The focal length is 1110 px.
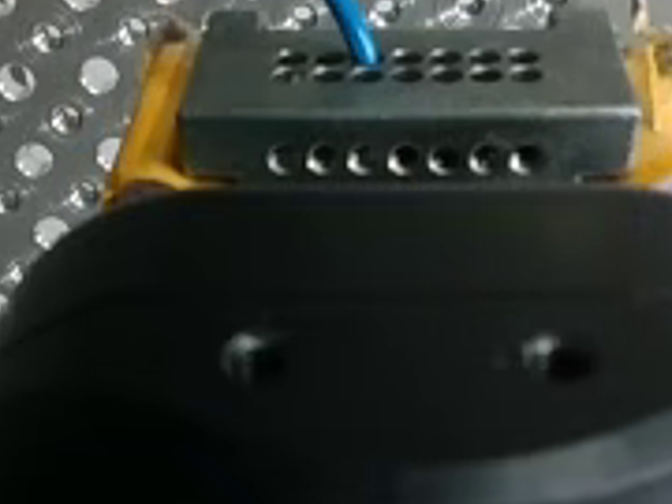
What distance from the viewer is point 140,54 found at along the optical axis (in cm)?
27.0

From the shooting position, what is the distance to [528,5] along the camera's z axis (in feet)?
0.884

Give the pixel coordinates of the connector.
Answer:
[397, 117]

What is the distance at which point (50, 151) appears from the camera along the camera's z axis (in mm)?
277

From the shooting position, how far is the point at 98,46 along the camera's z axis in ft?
0.884

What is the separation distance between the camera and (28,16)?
0.875 ft

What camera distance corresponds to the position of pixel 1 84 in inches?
10.74
